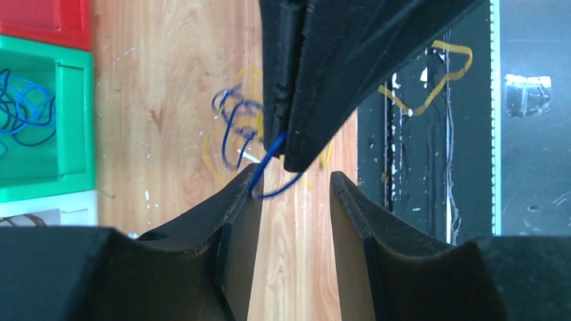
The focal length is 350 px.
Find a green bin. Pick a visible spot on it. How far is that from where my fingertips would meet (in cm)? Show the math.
Where the fingertips would meet: at (295, 175), depth: about 14.9 cm
Green bin: at (23, 138), depth: about 31.5 cm
Forward = object depth - fingertip depth = 31.5 - 14.9 = 16.6 cm
Right of the fingertips: about -25.2 cm
Down from the fingertips: about -1.3 cm
Total distance = sqrt(forward^2 + right^2 + down^2) = sqrt(16.6^2 + (-25.2)^2 + (-1.3)^2) = 30.2 cm
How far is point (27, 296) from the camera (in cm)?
3.0
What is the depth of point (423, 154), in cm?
37.7
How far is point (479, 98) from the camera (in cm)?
38.4
